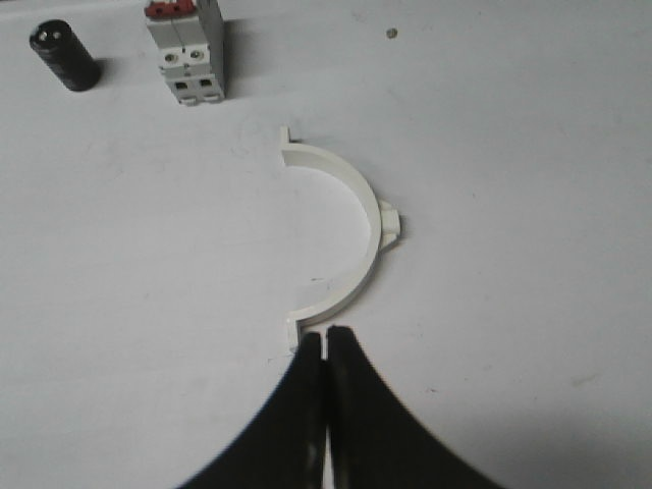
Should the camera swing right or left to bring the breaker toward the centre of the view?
left

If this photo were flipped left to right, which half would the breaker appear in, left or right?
right

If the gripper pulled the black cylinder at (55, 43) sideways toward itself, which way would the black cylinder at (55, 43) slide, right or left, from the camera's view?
right

